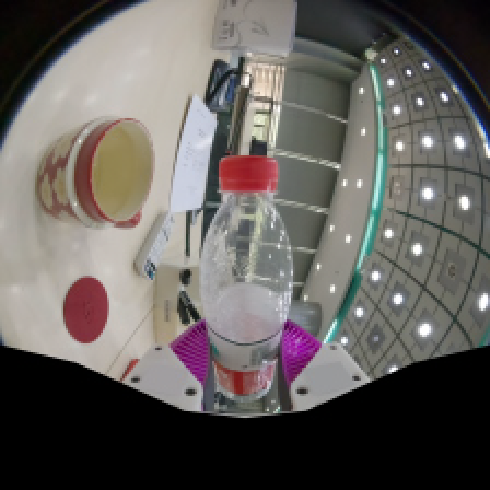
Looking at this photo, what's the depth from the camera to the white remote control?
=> 28.7 cm
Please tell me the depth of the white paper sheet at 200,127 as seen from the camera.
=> 41.5 cm
